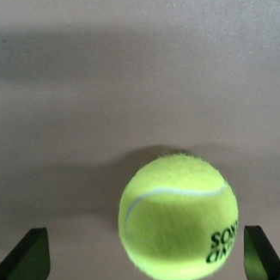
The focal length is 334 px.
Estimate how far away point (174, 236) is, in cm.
14.9
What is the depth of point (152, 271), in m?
0.154
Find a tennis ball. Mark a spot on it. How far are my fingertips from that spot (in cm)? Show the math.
Where the fingertips would meet: pixel (146, 234), depth ≈ 16.4 cm
Tennis ball: pixel (178, 216), depth ≈ 15.0 cm
Ahead = object depth − fingertip depth = 15.0 − 16.4 = -1.4 cm
Right of the fingertips ≈ 1.5 cm
Down from the fingertips ≈ -1.3 cm
Straight-line distance = √(ahead² + right² + down²) = √((-1.4)² + 1.5² + (-1.3)²) = 2.4 cm
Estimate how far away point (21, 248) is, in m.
0.128
